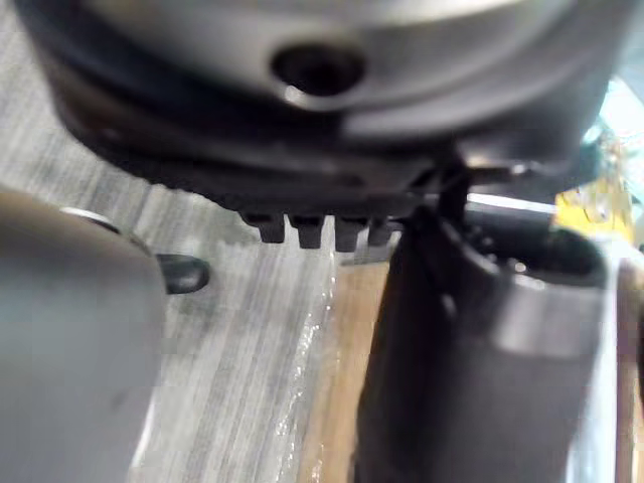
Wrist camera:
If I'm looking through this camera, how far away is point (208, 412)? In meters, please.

0.569 m

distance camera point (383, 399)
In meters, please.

0.066 m

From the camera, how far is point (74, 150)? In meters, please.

0.502 m

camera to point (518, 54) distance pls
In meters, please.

0.037 m

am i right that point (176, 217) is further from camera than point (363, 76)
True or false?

True

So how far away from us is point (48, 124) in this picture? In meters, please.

0.490 m

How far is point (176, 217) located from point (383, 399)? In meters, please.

0.586 m

